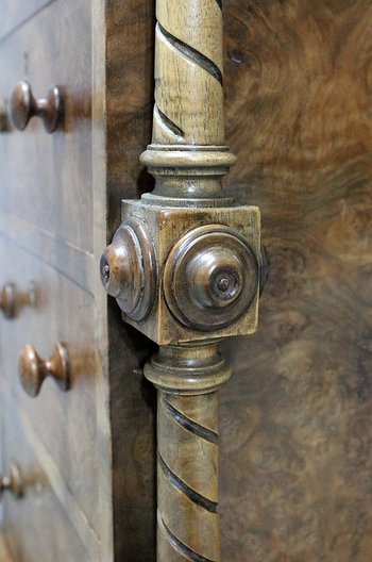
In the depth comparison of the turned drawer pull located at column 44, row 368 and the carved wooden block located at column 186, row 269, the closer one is the carved wooden block.
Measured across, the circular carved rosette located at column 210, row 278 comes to 5.7 centimeters.
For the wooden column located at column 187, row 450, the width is 3.5 centimeters.
